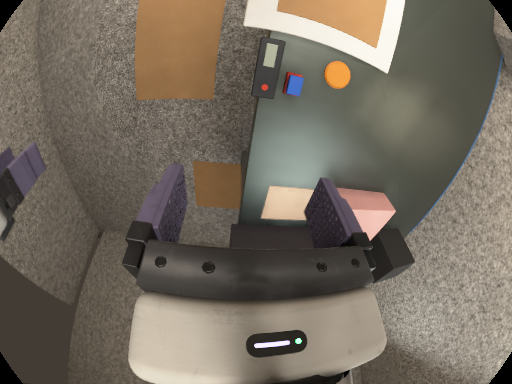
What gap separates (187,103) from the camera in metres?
1.119

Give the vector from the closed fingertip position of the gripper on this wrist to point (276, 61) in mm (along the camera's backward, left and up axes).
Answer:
(-225, -53, 312)

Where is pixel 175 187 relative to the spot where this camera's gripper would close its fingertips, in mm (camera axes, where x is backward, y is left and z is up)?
(32, 43, 2)

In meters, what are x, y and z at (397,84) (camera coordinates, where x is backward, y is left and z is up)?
(-0.382, -0.451, 0.343)

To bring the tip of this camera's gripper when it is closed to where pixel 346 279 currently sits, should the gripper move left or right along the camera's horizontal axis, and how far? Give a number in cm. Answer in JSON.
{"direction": "right", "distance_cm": 4.0}

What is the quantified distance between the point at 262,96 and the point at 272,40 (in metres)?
0.150

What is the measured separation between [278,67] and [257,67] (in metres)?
0.051

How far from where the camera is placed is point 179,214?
109 millimetres

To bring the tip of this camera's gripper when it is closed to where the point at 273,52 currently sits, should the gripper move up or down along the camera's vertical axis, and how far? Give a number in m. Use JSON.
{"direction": "up", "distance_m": 0.328}

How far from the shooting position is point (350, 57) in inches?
13.72

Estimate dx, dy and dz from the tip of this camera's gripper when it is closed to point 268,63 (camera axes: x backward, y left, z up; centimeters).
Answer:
(-22.7, -3.3, 30.6)

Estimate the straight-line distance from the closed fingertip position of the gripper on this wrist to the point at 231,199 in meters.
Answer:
1.657

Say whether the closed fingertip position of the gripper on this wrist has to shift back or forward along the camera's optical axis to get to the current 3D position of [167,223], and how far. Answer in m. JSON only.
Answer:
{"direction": "back", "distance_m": 0.044}

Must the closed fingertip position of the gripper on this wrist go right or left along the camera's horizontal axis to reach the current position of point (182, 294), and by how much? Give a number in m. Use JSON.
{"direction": "left", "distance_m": 0.021}

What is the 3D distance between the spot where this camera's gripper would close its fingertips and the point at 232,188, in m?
1.559

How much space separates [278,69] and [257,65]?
0.171 feet

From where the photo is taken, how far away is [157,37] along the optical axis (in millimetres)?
751

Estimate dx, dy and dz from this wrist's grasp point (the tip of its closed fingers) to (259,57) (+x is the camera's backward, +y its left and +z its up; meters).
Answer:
(-0.217, -0.012, 0.317)

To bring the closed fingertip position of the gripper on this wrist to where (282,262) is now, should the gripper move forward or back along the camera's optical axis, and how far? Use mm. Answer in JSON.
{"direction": "back", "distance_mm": 67}

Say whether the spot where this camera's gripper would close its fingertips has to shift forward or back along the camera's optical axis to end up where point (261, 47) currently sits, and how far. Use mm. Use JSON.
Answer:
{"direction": "forward", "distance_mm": 200}
